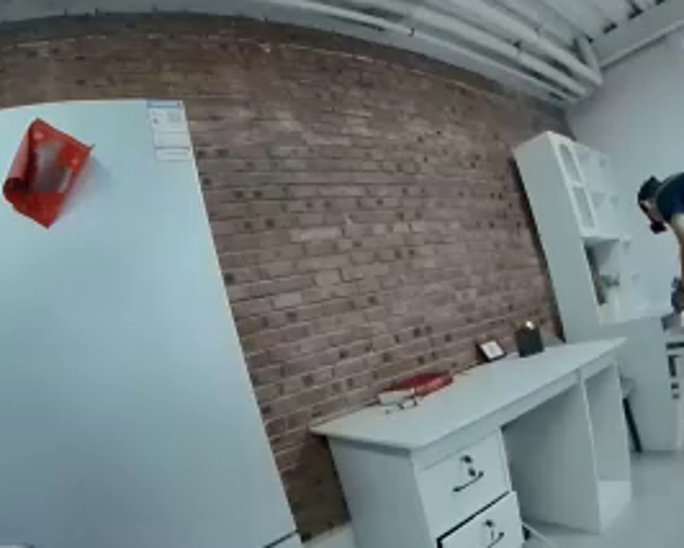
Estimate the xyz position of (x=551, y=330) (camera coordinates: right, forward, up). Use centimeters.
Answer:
(126.2, 216.7, -28.7)

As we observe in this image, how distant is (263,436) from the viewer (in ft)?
1.973

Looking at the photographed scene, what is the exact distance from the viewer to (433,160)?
2.010m

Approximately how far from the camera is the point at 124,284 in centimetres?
56.9

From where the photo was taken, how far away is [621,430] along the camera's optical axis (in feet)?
4.420

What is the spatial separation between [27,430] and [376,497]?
885mm

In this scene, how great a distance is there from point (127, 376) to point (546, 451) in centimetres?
151.7

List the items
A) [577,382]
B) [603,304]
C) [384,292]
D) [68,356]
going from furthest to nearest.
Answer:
[603,304], [384,292], [577,382], [68,356]

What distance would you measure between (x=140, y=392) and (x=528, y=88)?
10.866ft

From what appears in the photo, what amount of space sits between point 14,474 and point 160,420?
0.757 ft

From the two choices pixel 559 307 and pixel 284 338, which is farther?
pixel 559 307

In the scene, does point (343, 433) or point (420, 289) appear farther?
point (420, 289)

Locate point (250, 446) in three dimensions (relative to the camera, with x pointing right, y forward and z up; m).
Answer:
(-0.154, 0.584, -0.278)

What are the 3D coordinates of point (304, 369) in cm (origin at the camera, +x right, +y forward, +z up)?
(-13.2, 132.8, -32.9)

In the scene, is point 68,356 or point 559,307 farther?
point 559,307

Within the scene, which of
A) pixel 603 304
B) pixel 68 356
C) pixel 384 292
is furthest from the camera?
pixel 603 304

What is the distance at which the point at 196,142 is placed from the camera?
4.582ft

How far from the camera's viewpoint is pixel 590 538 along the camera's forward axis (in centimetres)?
110.3

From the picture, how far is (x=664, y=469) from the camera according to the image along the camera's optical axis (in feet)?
4.611

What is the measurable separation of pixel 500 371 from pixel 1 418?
1.509 m

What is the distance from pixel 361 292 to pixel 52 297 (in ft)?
3.787

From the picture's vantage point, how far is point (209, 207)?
1.346m

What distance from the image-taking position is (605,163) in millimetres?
2598
